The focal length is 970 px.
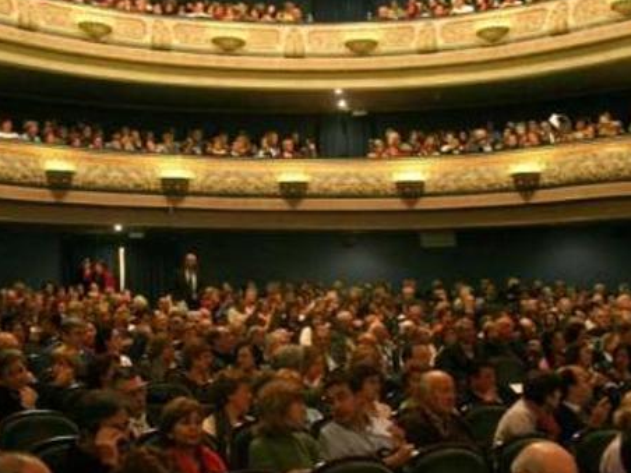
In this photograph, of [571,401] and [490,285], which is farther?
[490,285]

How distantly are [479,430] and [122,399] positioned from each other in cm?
281

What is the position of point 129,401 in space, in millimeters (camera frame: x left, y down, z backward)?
(948, 838, -4893)

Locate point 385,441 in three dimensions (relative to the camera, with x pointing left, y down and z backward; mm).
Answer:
(-406, 1181, -5557)

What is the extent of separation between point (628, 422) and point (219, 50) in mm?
17204

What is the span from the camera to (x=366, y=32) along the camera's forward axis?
21388mm

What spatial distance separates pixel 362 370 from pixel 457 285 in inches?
656

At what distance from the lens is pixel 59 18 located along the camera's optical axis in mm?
19141

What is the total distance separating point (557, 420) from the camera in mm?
5927

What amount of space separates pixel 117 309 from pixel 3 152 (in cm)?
739

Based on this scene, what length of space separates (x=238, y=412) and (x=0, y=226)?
50.2 ft

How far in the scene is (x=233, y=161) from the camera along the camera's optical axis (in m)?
20.9

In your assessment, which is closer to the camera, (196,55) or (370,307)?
(370,307)

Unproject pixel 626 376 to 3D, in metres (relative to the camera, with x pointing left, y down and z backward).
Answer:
(-2.60, 1.17, -8.14)

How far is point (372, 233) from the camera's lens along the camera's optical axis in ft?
76.3

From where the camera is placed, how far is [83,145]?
1959cm

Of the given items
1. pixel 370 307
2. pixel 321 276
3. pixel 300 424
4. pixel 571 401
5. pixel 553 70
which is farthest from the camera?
pixel 321 276

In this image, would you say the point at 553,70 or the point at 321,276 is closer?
the point at 553,70

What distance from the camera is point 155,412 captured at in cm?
644

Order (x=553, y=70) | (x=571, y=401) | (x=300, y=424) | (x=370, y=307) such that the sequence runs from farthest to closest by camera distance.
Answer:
1. (x=553, y=70)
2. (x=370, y=307)
3. (x=571, y=401)
4. (x=300, y=424)

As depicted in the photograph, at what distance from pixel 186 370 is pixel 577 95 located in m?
16.0

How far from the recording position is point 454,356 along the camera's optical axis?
8.33 m

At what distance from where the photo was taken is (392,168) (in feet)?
69.7
